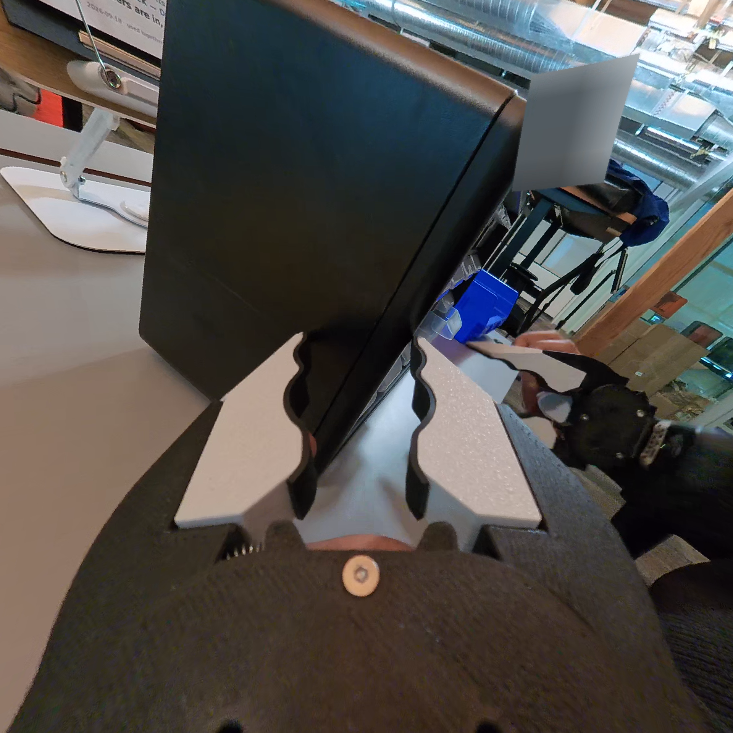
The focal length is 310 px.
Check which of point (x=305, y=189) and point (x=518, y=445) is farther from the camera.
Point (x=305, y=189) is farther.
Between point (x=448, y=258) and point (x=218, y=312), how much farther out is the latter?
Estimated 5.6 centimetres.
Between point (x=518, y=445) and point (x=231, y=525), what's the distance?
Somewhere around 6.9 centimetres.
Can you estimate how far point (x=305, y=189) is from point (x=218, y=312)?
About 8.5 centimetres apart.
